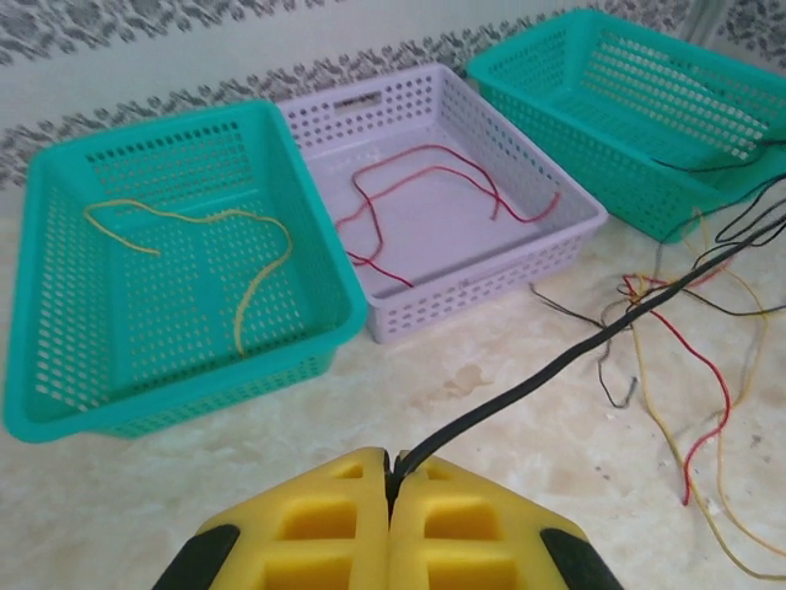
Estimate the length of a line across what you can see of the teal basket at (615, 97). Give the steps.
Actual size ≈ 34.1 cm
Opposite edges: (470, 66), (769, 177)
Size in the image = sqrt((769 - 470)^2 + (177 - 66)^2) = 319 px
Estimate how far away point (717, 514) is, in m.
0.372
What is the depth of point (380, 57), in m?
0.636
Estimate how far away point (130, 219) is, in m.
0.566
